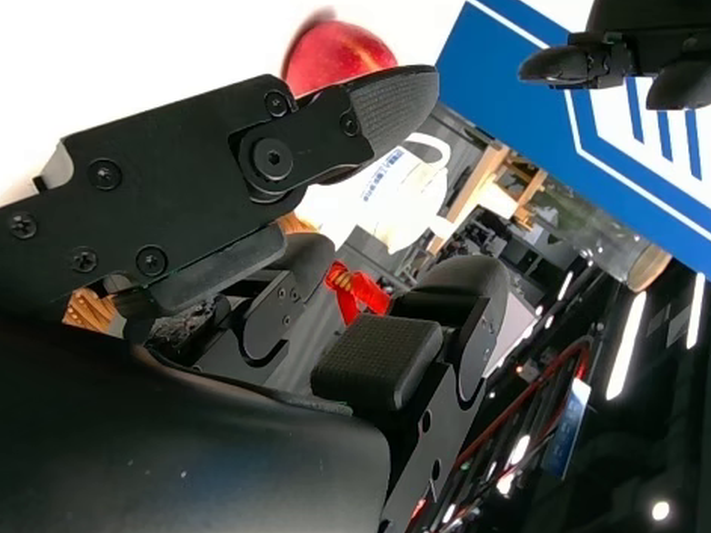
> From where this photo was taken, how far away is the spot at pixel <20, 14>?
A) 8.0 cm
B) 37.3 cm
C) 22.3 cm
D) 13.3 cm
C) 22.3 cm
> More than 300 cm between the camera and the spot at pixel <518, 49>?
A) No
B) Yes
A) No
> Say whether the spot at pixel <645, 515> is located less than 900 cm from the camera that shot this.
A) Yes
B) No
A) Yes
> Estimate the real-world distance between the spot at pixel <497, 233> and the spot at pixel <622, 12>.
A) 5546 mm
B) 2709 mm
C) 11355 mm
A) 5546 mm
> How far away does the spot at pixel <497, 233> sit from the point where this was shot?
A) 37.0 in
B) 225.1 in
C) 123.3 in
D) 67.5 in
B) 225.1 in
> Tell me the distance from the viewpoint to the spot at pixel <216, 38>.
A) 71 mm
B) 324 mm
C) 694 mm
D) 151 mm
B) 324 mm
